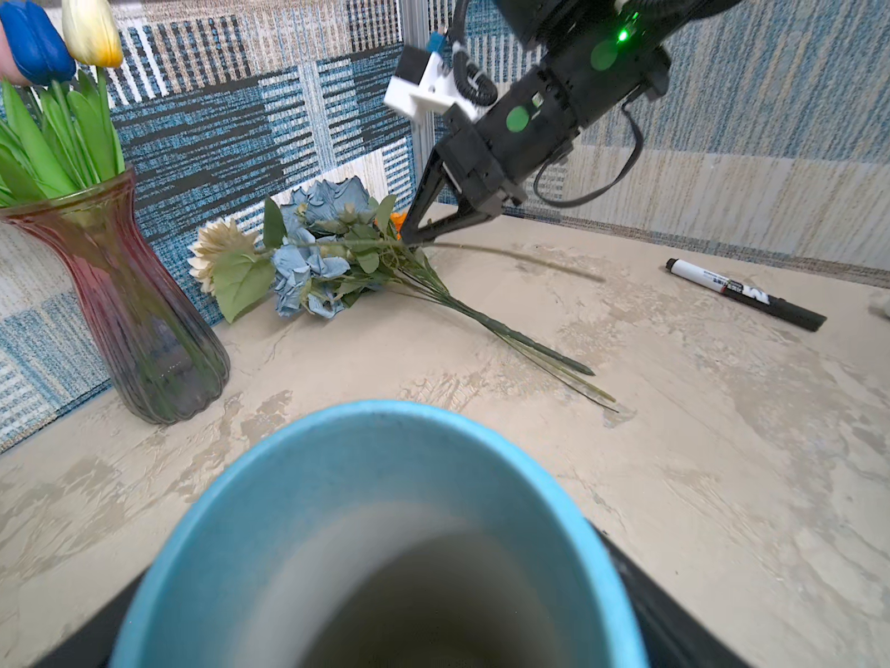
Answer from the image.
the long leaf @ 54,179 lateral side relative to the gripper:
left
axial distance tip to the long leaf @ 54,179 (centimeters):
22.9
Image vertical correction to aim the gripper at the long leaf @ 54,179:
up
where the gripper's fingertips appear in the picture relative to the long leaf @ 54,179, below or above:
below
